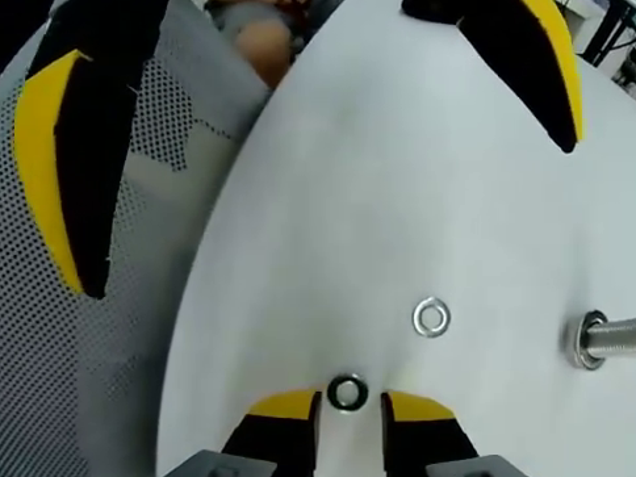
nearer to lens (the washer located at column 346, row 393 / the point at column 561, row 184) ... The washer located at column 346, row 393
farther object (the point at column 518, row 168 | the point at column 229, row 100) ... The point at column 229, row 100
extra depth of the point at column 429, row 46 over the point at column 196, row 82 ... 2 inches
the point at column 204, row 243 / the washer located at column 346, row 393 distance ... 4 inches
